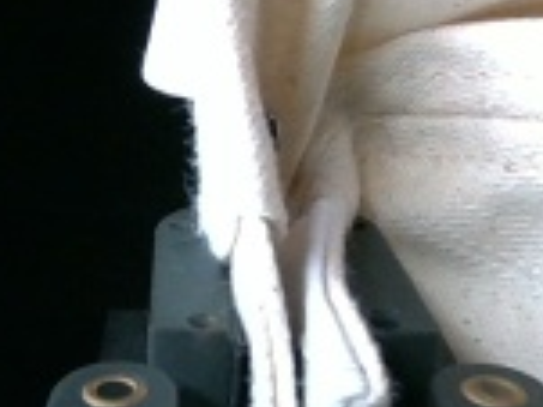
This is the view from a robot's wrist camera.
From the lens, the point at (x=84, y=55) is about 1162 mm away.
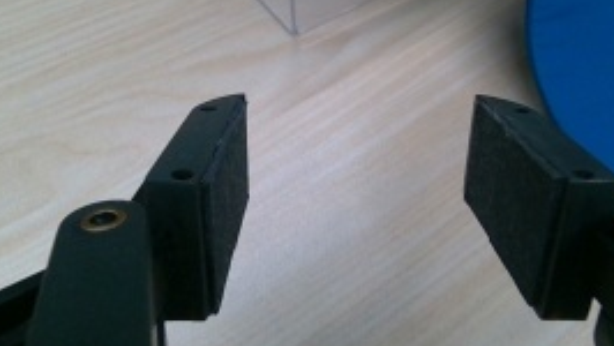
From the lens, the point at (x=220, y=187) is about 84 mm away.
